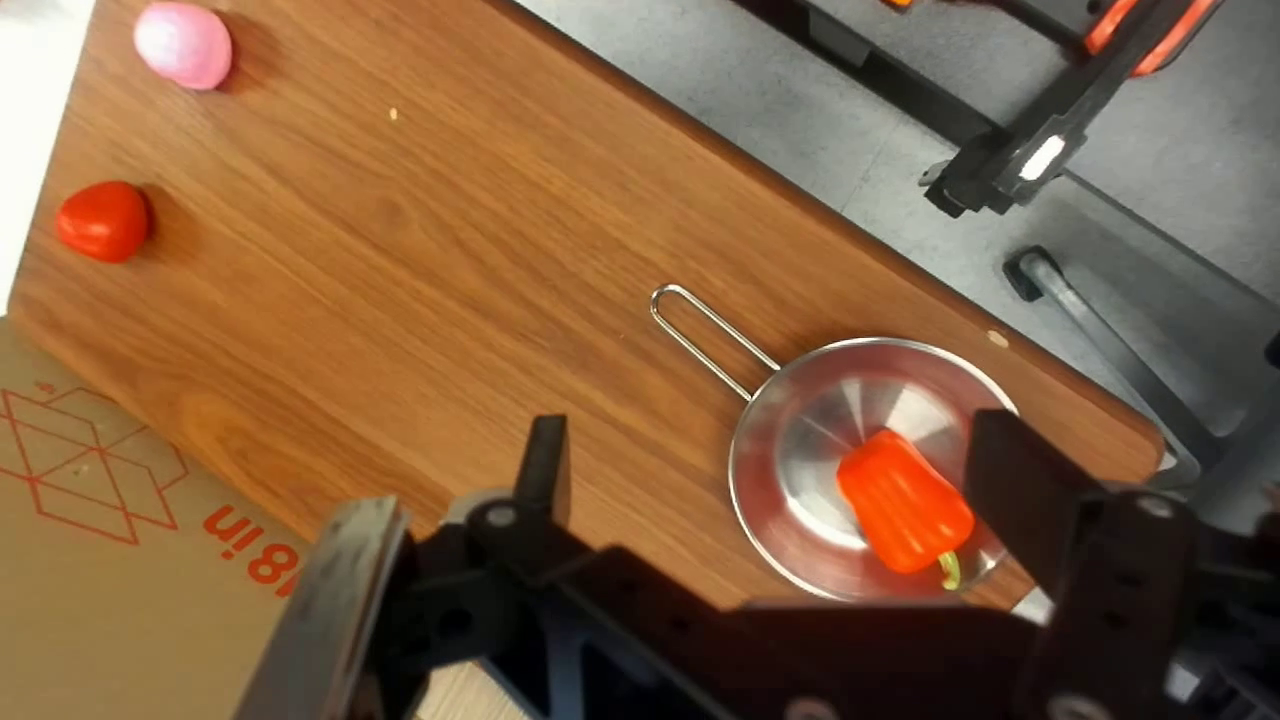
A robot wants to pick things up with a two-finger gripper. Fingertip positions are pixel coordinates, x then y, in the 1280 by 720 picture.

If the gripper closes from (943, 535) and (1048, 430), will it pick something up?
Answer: No

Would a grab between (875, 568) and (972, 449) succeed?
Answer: Yes

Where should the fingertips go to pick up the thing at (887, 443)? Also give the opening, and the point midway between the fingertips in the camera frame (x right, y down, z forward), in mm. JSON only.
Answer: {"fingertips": [[842, 524], [954, 450]], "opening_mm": 66, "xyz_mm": [127, 63, 360]}

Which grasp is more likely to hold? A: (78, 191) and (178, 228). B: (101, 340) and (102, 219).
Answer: A

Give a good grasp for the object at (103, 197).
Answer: [[121, 279], [131, 152]]

